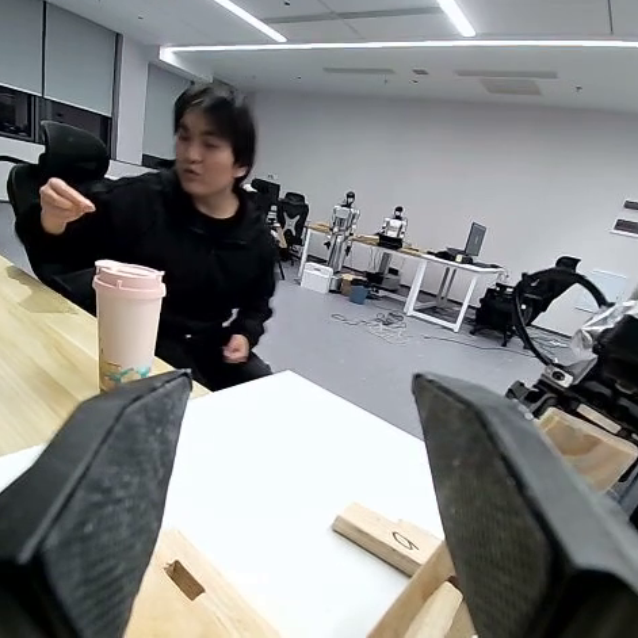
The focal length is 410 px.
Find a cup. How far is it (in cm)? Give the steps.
Pixel: (130, 291)
Edges: (98, 325), (157, 325)
Apparent size = 157 - 98 = 59 px
Physical size: about 6.2 cm
Distance from the camera = focal length * physical size / apparent size = 410 * 6.2 / 59 = 43.1 cm
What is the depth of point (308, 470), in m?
0.459
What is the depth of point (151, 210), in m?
0.874
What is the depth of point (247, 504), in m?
0.390
